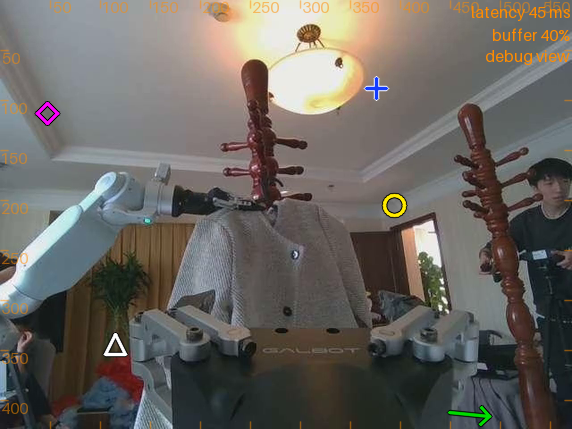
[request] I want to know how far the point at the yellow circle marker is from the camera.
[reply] 547 cm.
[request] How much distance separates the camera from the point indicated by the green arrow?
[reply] The depth is 240 cm.
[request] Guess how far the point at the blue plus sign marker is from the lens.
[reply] Close to 273 cm.
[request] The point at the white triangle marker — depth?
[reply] Its depth is about 426 cm.
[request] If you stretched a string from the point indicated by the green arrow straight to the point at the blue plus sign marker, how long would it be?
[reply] Best guess: 250 cm.
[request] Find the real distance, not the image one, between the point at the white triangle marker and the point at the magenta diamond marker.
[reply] Looks like 281 cm.
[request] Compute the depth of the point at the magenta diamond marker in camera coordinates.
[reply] That's 278 cm.
